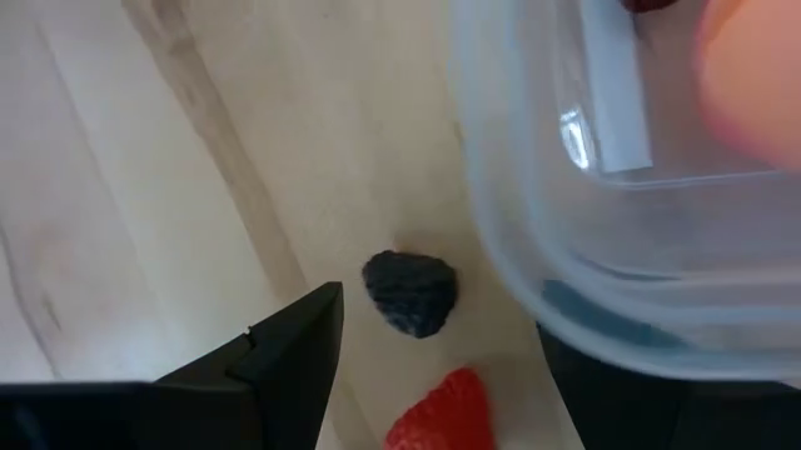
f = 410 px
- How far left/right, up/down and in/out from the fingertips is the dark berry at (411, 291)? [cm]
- Estimate: 0.8 centimetres left, 0.0 centimetres up and 0.4 centimetres forward.
